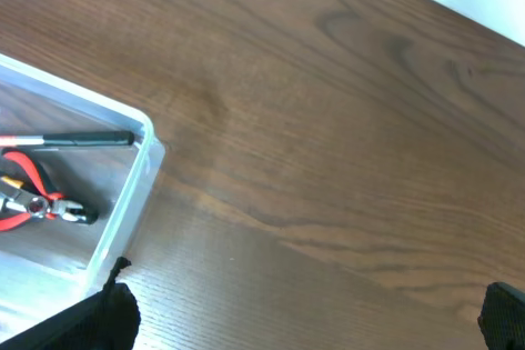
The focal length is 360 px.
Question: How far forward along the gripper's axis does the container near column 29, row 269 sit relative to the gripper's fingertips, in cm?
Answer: 21.8

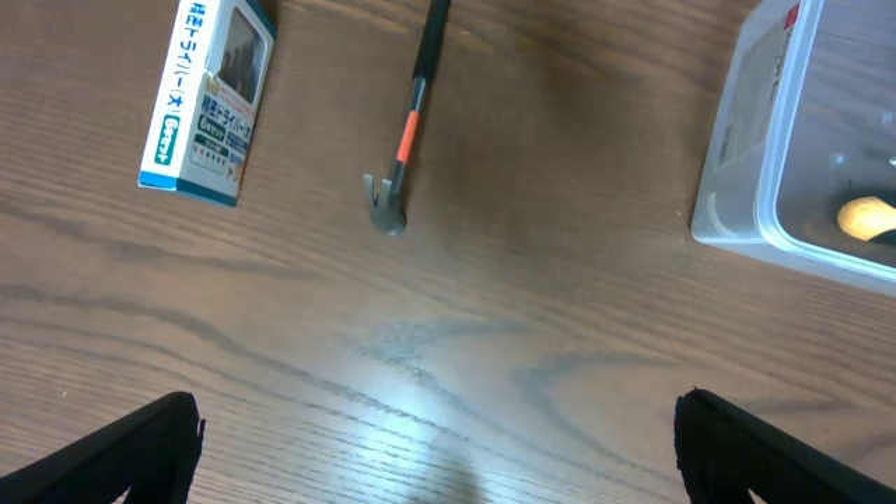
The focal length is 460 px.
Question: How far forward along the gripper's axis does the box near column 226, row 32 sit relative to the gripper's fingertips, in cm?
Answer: 22.0

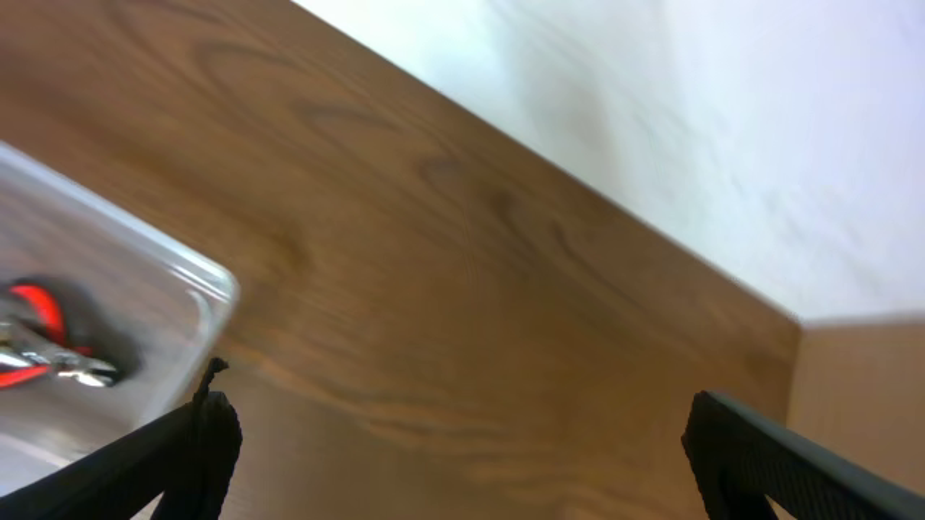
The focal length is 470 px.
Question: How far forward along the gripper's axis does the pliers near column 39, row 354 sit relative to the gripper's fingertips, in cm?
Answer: 21.6

